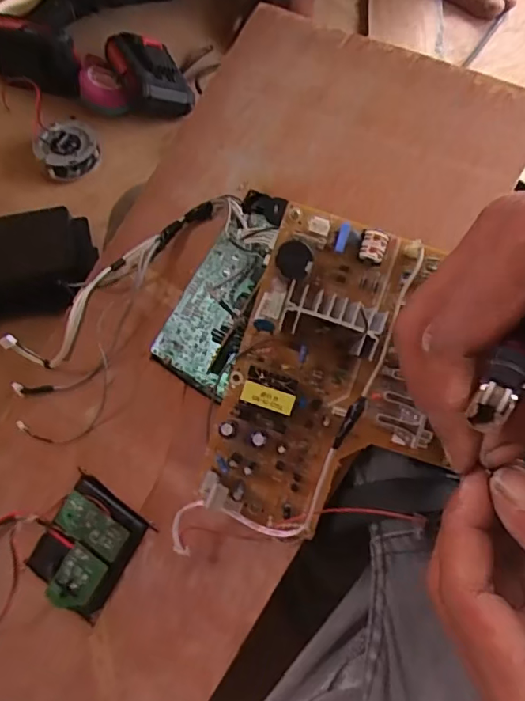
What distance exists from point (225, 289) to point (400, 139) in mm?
161

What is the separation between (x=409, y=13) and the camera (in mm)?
710

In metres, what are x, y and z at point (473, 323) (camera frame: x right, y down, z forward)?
(0.070, -0.009, 0.175)

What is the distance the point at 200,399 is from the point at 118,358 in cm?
7.3

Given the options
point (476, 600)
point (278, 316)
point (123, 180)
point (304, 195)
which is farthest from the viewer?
point (123, 180)

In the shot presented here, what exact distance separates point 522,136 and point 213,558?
0.35 meters

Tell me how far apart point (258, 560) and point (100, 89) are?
1.792 ft

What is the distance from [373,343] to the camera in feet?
0.95

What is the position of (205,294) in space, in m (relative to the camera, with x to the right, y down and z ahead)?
(-0.041, -0.040, 0.378)

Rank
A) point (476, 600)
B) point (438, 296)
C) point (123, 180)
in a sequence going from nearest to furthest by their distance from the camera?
point (476, 600)
point (438, 296)
point (123, 180)

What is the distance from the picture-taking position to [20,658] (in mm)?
374

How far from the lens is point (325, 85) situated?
0.39 metres

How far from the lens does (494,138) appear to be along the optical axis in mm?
355

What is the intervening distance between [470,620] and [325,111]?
1.125 ft

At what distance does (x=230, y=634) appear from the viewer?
33.7cm

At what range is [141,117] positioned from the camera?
0.62 m

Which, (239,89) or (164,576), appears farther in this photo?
(239,89)

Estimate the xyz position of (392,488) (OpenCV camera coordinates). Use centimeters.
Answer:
(8.1, 8.5, 32.7)

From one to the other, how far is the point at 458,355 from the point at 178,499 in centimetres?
24.4

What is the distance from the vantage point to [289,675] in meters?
0.33

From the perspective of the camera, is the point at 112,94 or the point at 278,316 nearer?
the point at 278,316

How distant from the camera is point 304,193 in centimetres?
39.0

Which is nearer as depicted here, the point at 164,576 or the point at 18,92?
the point at 164,576
